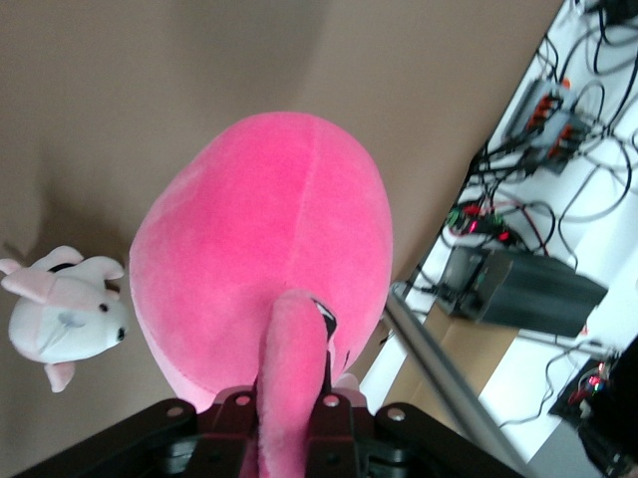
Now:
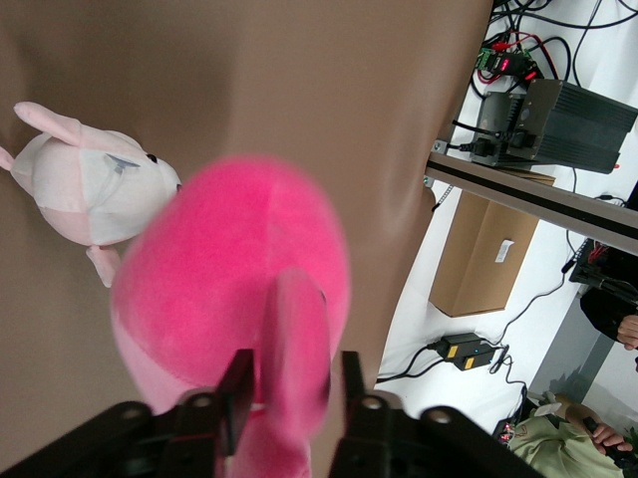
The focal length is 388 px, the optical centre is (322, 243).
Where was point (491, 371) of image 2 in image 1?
out of view
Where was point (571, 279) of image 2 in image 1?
[550, 413]
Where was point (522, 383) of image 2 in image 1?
out of view
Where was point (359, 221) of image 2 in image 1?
hidden
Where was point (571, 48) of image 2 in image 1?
[556, 213]
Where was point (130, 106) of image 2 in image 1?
[118, 237]
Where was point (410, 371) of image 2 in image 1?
hidden
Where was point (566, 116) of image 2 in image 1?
[518, 290]
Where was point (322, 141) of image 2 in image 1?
hidden
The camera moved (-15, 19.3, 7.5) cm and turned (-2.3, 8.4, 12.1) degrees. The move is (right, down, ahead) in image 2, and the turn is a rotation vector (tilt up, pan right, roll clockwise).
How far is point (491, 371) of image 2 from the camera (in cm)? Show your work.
In image 1: out of view, so can't triangulate
Depth ≈ 104.8 cm
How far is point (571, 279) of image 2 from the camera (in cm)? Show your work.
In image 1: (550, 413)
Lens distortion: small
With the camera's turn undone = (550, 413) rotated by (2.3, -8.4, -12.1) degrees = (502, 342)
Disparity in x = 502 - 571 = -69 px
Pixels from centre = 502 - 322 = 180 px
Depth = (focal length * move right - pixels from centre * move ahead) / disparity = (388 * (-15) - 180 * 7.5) / (-69) = (-5820 - 1350) / (-69) = -7170 / (-69) = 103.9 cm
